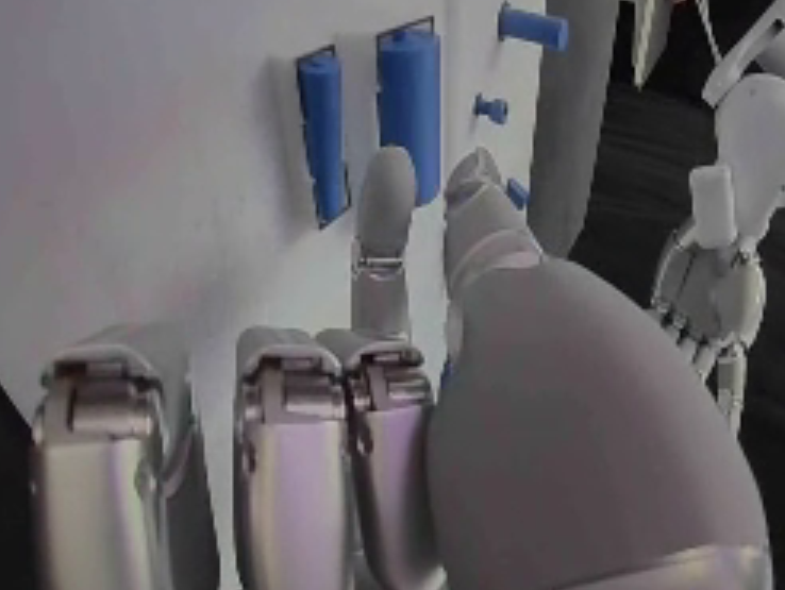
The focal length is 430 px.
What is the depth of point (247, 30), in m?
0.121
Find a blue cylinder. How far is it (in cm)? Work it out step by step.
Pixel: (410, 103)
Endpoints: (378, 114), (438, 114)
Size in the image = 438 − 378 = 60 px
True size ≈ 2.5 cm
Depth = focal length × true size / size in the image = 430 × 2.5 / 60 = 17.9 cm
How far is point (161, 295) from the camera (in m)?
0.119
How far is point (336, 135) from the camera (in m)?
0.154
